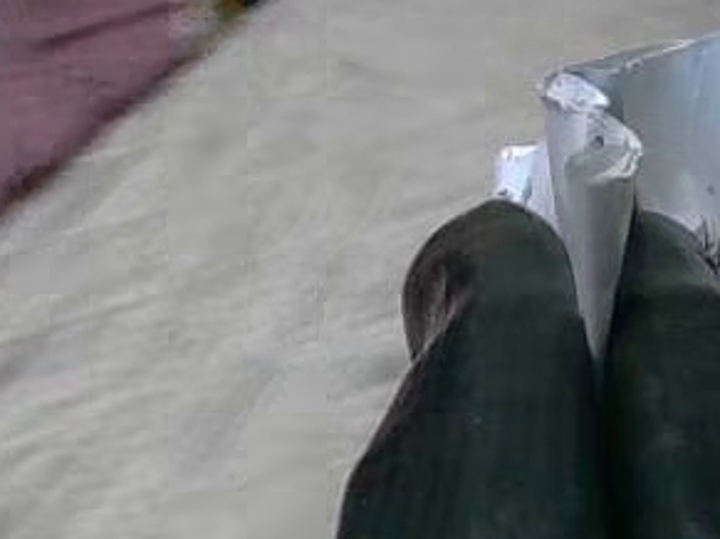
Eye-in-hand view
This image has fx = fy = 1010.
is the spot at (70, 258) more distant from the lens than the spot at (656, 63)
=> Yes.
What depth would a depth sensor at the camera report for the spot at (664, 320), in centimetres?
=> 6.8 cm.
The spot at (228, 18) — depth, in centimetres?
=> 97.2 cm.
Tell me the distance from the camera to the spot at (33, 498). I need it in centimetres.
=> 57.3 cm.
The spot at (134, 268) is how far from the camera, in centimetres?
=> 71.3 cm.
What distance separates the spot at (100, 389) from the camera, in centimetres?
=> 62.8 cm.
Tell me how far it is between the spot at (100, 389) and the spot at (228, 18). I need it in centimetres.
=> 46.4 cm.
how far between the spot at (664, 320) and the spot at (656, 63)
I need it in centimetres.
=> 4.6 cm.
